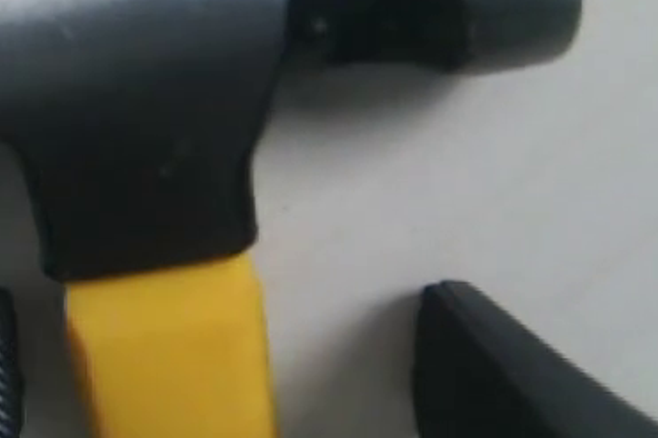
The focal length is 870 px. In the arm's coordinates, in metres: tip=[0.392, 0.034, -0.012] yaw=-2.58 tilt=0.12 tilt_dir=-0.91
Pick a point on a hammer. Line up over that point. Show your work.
Hammer: at (125, 59)
Going straight down, the gripper lands at: (221, 352)
Error right in the picture: about -0.013 m
Error up in the picture: about 0.043 m
Picture right, in the arm's axes = (cos(yaw), sin(yaw)) = (cos(-2.58), sin(-2.58)) = (-0.846, -0.533)
Picture up, in the arm's axes = (-sin(yaw), cos(yaw)) = (0.533, -0.846)
Move = error right * picture right + error up * picture up = -0.013 * (-0.846, -0.533) + 0.043 * (0.533, -0.846) = (0.034, -0.029) m
Goal = tip + move = (0.392, 0.034) + (0.034, -0.029) = (0.426, 0.005) m
Distance to move = sqrt(0.034^2 + (-0.029)^2) = 0.045 m
Lined up before the move (within 0.02 m)? 0.045 >= 0.02, so no
